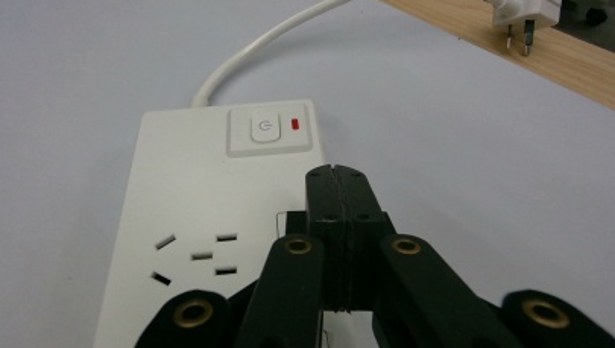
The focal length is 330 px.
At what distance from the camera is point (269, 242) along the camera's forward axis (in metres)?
0.124

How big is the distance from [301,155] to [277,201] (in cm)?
2.4

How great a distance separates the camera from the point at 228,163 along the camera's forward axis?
0.469ft

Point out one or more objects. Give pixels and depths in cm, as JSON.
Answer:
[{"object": "white plug", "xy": [527, 11], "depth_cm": 22.8}]

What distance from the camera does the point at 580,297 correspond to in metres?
0.138

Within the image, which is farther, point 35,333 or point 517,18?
point 517,18

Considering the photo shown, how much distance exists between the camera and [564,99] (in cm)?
19.9

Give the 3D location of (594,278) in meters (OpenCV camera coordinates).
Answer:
(0.123, 0.045, 0.142)

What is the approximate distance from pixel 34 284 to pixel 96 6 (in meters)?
0.213

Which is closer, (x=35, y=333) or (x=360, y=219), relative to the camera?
(x=360, y=219)

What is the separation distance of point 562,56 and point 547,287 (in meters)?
0.200

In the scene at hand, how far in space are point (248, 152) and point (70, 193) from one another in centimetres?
9.6

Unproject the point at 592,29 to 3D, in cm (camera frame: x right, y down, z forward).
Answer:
(107.4, -54.3, 124.0)

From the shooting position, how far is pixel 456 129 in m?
0.185

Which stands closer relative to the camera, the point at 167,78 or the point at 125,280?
the point at 125,280

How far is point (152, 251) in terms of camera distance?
123 mm

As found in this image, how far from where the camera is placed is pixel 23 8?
0.248 metres

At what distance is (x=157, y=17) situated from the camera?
0.795 feet
